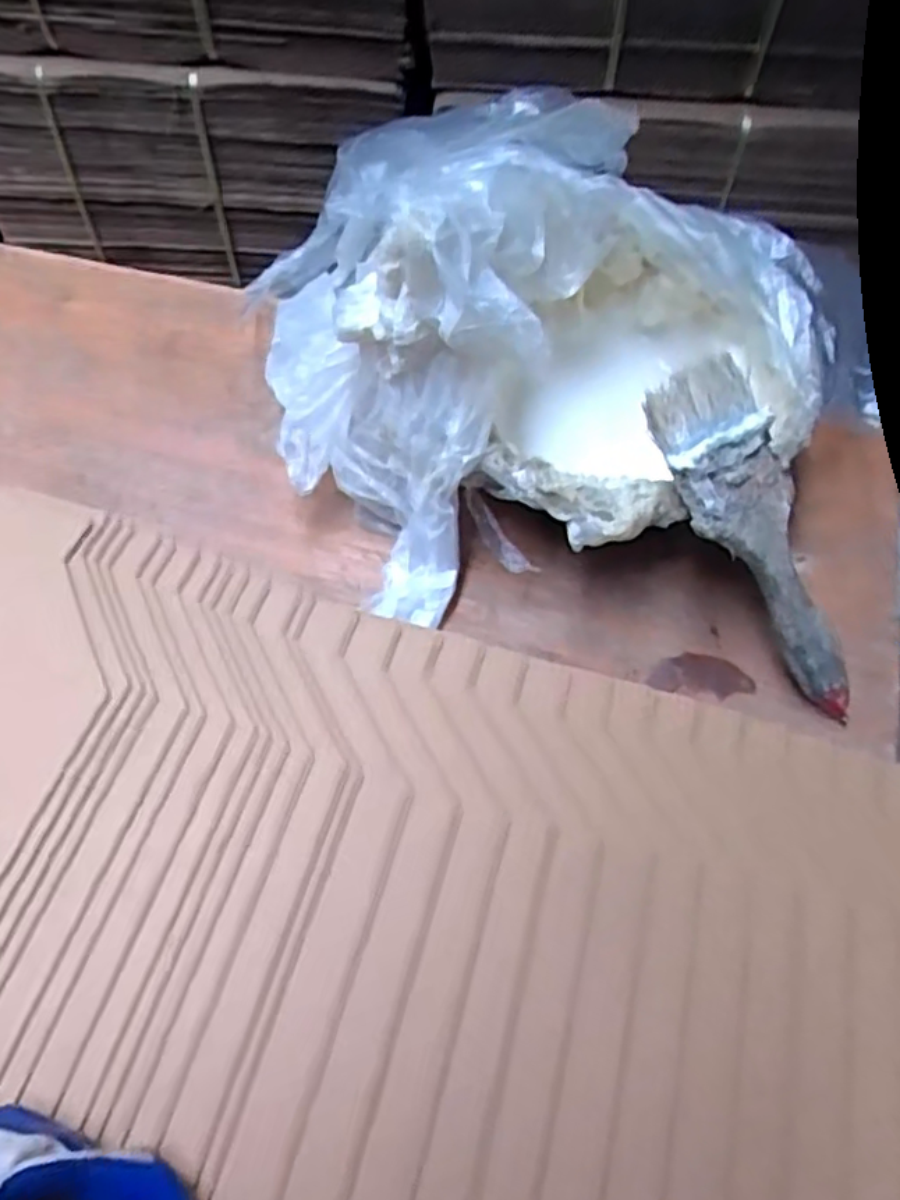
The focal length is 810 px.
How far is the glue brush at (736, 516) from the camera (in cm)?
36.2
